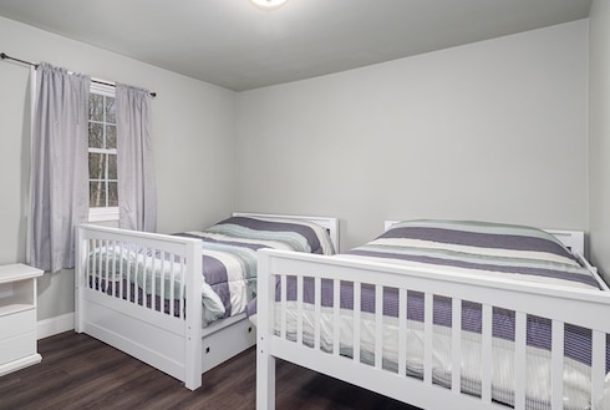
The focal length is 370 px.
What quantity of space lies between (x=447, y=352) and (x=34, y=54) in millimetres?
3163

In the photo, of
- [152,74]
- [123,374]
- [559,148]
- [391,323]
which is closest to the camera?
[391,323]

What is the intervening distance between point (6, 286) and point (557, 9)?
407 centimetres

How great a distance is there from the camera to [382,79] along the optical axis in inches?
134

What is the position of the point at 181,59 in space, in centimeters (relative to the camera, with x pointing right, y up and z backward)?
(-111, 130, -319)

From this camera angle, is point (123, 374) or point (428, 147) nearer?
point (123, 374)

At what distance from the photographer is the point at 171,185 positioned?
140 inches

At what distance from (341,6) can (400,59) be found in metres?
1.13

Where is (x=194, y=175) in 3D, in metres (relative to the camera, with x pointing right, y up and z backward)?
(-1.17, 0.32, -3.81)

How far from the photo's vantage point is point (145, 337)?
230 centimetres

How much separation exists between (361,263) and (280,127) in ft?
9.16

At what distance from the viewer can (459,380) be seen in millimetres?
1323

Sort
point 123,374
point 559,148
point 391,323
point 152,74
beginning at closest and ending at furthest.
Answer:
point 391,323 < point 123,374 < point 559,148 < point 152,74

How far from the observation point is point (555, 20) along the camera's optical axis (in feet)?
8.64

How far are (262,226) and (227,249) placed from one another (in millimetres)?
848

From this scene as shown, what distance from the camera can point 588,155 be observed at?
8.65 feet

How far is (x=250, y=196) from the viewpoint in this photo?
4264 millimetres

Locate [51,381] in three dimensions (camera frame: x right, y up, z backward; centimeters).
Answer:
(-146, -102, -204)

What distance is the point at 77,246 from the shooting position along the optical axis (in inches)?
106

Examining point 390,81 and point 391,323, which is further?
point 390,81

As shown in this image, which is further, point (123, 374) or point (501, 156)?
point (501, 156)

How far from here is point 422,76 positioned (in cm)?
321

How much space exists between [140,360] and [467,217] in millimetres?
2630
